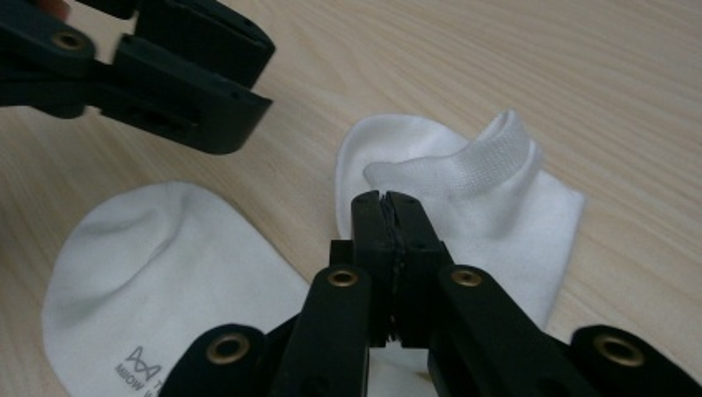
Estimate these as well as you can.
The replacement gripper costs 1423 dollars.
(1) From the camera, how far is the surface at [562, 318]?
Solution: roughly 0.135 m
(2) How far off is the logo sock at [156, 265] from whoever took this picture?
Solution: roughly 0.144 m
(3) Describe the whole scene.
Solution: Two white fabric items that look like socks lie on a pale wood-grain surface, and the one on the left has a small dark logo with lettering. A black gripper with brass-coloured fasteners reaches in from the bottom, over the item on the right. Part of another black gripper shows at the top left.
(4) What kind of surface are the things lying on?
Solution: A light wood-grain surface
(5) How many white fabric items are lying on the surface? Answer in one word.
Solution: Two
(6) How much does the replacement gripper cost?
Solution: The replacement gripper costs 1423 dollars.
